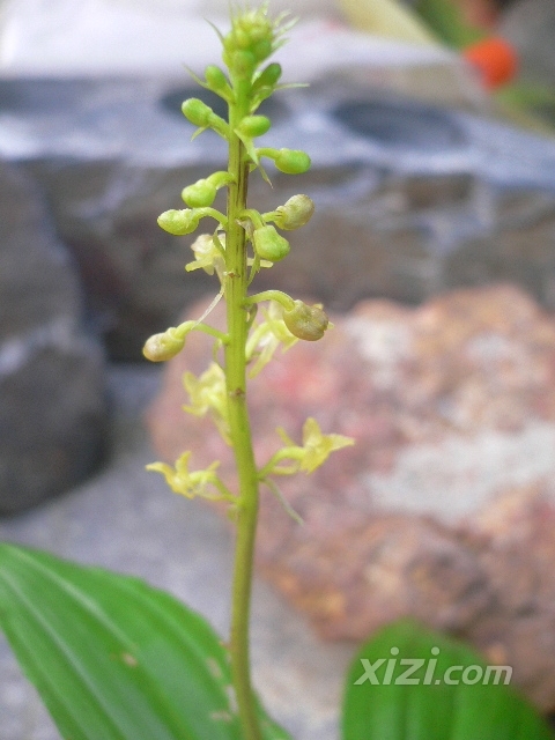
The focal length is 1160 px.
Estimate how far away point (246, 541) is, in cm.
19.5
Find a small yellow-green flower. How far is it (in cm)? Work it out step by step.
Location: (208, 397)
Edge pixels: (201, 375), (228, 443)
Size in pixels = √((228 - 201)² + (443 - 375)²) = 73 px
True size ≈ 1.3 cm
Distance = focal length × true size / size in pixels = 1160 × 1.3 / 73 = 20.7 cm
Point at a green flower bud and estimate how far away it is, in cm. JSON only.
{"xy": [306, 322], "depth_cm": 17.3}
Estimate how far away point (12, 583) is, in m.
0.249
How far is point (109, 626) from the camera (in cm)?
25.6
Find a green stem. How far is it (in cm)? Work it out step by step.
Location: (239, 429)
Edge pixels: (239, 96), (249, 739)
Size in pixels = √((249 - 239)² + (739 - 96)²) = 643 px
True size ≈ 10.5 cm
Distance = focal length × true size / size in pixels = 1160 × 10.5 / 643 = 18.9 cm
